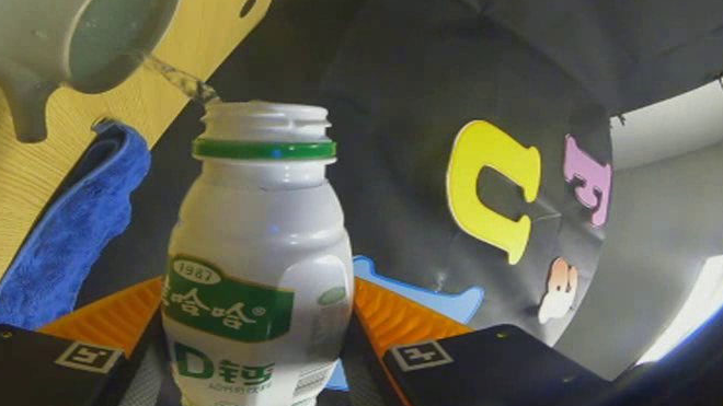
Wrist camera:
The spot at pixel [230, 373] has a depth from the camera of nine centimetres.
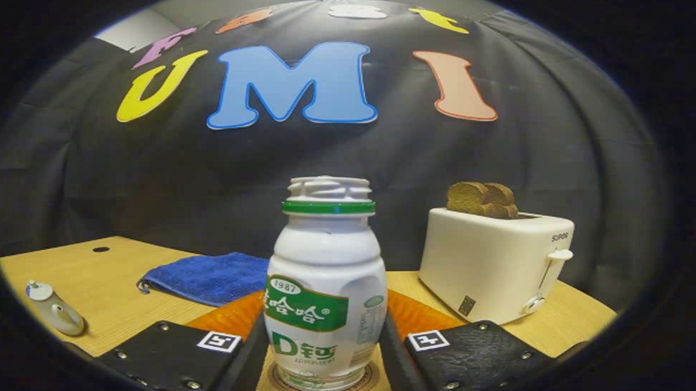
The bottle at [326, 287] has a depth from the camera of eight centimetres.
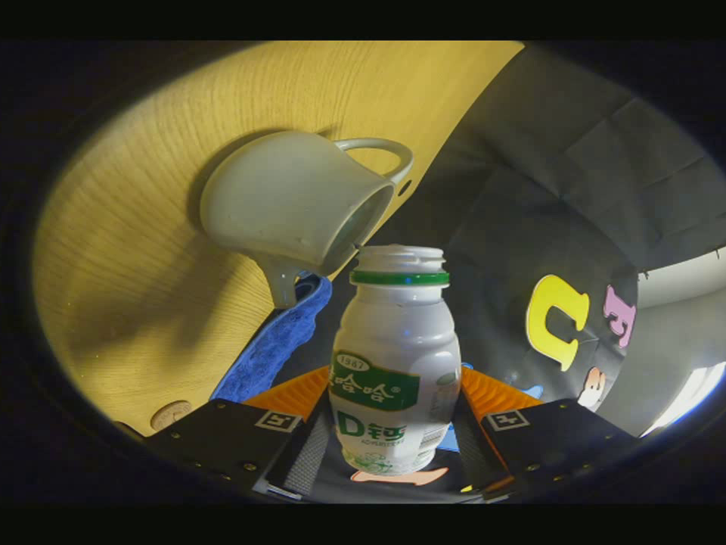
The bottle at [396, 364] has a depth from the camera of eight centimetres.
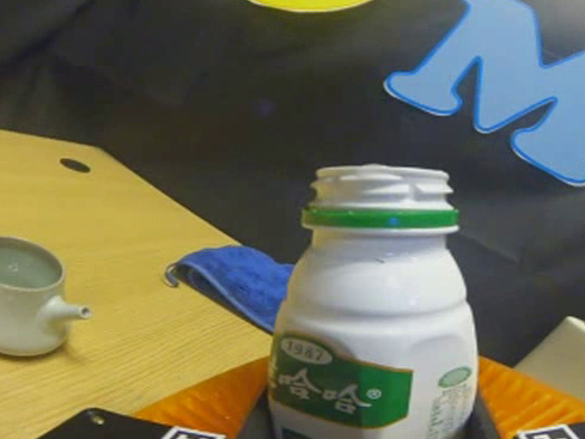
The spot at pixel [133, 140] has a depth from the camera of sixty-five centimetres.
